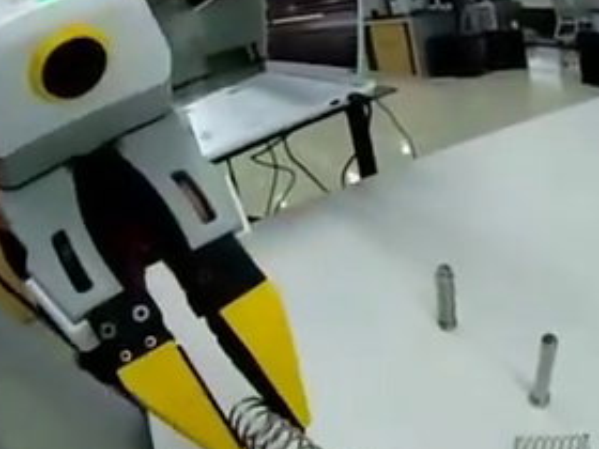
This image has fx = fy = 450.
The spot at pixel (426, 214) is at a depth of 53.2cm.
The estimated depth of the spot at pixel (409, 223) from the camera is 52.7cm.
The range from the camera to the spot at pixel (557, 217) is 46.1cm.
